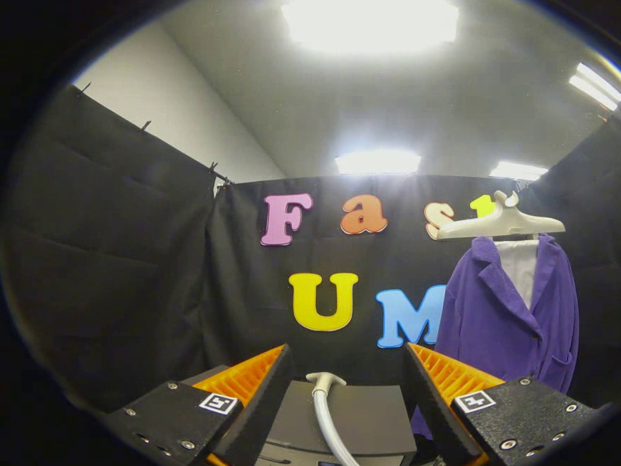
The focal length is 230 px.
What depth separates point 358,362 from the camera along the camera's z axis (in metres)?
0.84

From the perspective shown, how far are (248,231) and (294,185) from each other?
37.4 centimetres

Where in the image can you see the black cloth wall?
(120, 267)

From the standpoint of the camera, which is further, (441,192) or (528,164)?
(528,164)

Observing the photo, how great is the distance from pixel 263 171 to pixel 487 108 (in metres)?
2.56

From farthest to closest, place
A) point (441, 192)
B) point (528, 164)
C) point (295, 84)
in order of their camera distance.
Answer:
point (528, 164)
point (295, 84)
point (441, 192)

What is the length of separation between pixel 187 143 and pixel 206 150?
8.87 inches

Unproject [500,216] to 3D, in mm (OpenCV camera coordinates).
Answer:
(471, -59, 445)

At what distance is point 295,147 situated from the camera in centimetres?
262.6

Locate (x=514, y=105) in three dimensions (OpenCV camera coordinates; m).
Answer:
(1.929, -1.568, 1.287)

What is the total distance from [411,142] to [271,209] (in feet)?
6.91

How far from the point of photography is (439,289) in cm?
88.7

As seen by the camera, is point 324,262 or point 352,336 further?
point 324,262

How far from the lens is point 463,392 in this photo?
0.06m

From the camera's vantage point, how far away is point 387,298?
3.061 feet

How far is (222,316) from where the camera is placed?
39.23 inches

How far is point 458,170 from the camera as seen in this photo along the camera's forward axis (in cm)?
276.7

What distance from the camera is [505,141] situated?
1.90m
